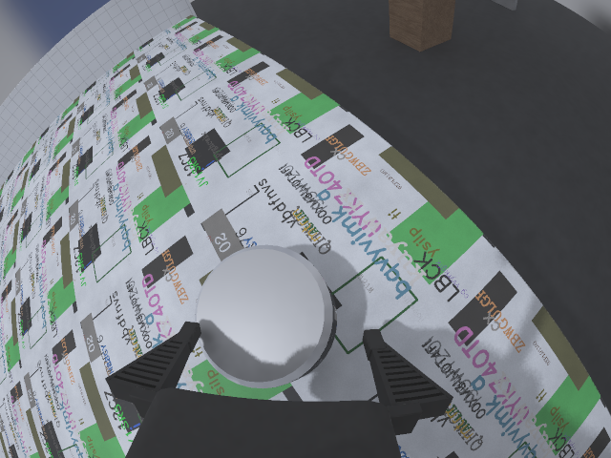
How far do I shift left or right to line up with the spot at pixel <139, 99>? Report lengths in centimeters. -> left by 24.5
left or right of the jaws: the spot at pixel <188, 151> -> left
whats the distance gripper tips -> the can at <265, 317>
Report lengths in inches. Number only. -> 0.5
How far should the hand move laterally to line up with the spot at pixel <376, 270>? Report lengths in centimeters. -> right by 6.1
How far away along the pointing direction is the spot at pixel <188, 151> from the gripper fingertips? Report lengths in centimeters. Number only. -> 15.7
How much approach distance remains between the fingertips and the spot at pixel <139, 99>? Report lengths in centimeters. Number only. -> 27.7
